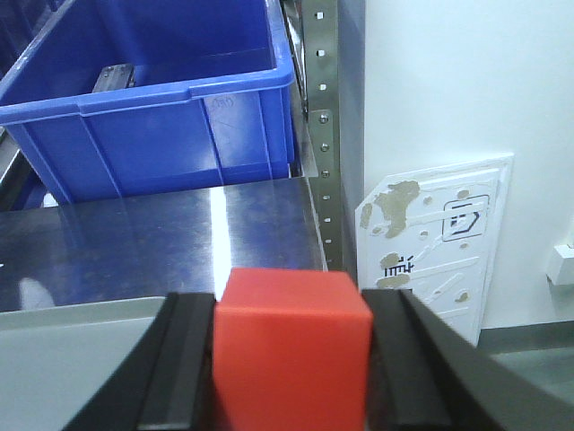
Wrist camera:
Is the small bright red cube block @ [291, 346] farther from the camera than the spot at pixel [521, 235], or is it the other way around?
spot at pixel [521, 235]
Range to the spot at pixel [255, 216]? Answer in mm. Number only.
501
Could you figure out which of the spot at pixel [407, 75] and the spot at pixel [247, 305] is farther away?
spot at pixel [407, 75]
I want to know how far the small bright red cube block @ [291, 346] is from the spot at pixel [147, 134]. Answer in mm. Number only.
476
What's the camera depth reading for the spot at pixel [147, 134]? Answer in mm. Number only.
524
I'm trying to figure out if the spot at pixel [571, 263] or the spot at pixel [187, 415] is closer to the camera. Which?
spot at pixel [187, 415]
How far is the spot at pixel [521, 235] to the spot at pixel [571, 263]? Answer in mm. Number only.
138
